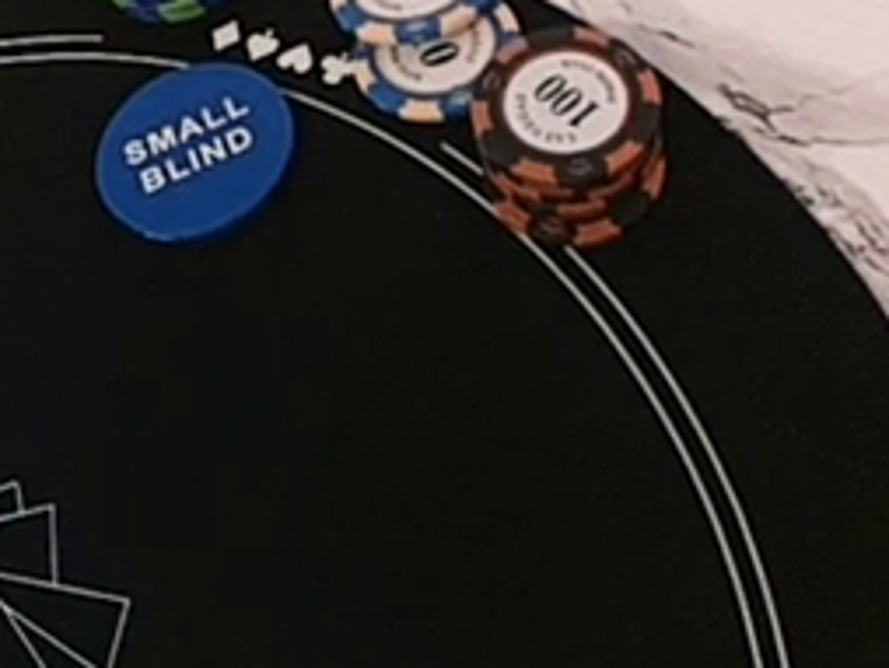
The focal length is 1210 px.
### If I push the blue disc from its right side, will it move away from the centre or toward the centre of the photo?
Away from the centre.

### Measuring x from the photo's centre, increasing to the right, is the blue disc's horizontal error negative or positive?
Negative.

